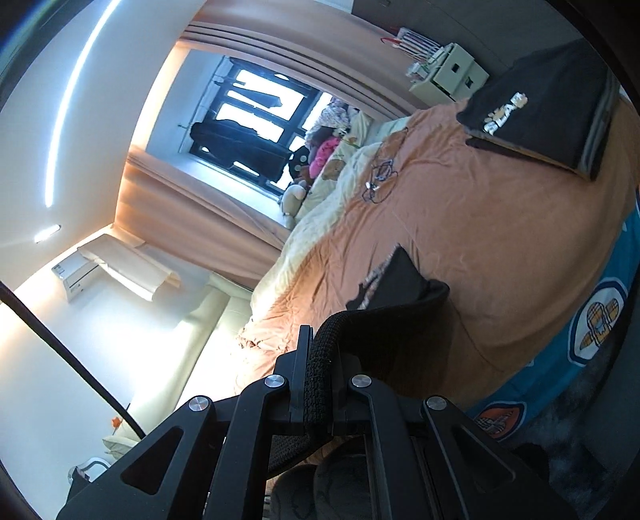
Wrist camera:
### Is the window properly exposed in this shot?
No, the daylight coming through the panes is overexposed to white.

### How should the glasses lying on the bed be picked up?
Gently by the frame, avoiding the lenses

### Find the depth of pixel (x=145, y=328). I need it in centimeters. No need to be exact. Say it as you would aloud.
one hundred forty-four centimetres

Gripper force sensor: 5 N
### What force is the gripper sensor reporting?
5 N

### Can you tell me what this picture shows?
A black gripper reaches over a bed with an orange-brown cover and dark folded clothes, in a bedroom with a curtained window and an air conditioner on the wall.

